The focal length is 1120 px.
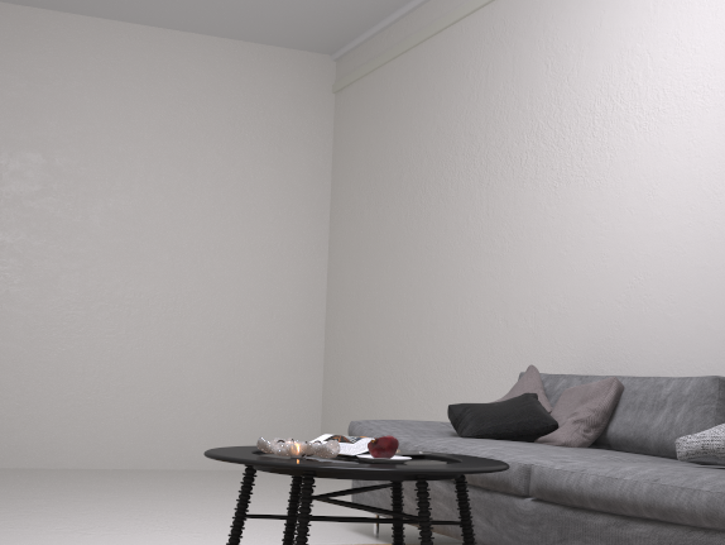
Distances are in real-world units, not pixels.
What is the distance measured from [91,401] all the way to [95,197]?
1.44m

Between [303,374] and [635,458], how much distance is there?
4.62 metres

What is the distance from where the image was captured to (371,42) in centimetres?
817

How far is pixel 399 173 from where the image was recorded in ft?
24.8

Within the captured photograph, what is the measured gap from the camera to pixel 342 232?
841cm

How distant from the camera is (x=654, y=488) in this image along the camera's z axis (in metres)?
3.13

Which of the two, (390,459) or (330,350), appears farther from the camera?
(330,350)

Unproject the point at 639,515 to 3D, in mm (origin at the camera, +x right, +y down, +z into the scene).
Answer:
(789, 691, 3181)

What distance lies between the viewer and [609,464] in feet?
11.6

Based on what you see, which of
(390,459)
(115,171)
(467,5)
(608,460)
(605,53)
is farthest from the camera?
(115,171)

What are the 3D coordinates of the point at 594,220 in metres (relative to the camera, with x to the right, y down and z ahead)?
(1.12, -0.25, 5.48)

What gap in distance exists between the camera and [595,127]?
5.53 metres

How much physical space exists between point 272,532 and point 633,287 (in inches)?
78.0

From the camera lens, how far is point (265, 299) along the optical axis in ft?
27.6

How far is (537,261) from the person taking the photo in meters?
5.91

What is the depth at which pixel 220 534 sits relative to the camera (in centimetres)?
481

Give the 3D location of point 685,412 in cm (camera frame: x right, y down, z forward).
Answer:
(120, 52, 419)

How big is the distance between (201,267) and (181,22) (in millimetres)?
1768

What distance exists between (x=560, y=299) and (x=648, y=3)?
1.48 meters

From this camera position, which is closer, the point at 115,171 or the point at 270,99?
the point at 115,171

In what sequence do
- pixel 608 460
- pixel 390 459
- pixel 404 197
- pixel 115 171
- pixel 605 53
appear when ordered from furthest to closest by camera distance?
pixel 115 171
pixel 404 197
pixel 605 53
pixel 608 460
pixel 390 459

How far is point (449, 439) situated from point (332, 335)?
395 centimetres

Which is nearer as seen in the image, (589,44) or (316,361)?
(589,44)
